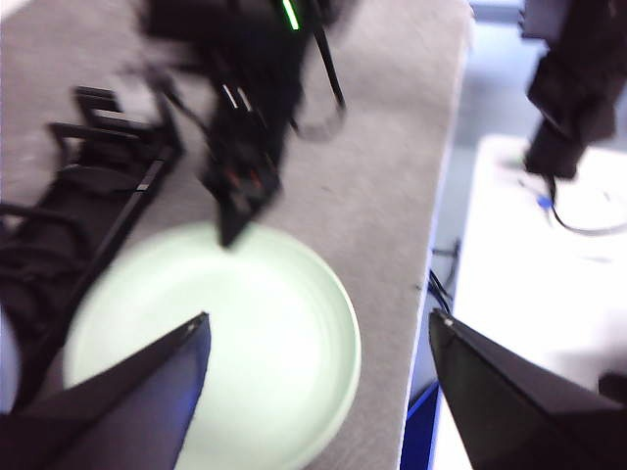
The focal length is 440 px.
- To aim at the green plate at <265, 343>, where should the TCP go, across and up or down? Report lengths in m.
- Approximately 0.046 meters to the left and 0.143 meters down.
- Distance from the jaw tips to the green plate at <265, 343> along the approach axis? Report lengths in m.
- 0.202 meters.
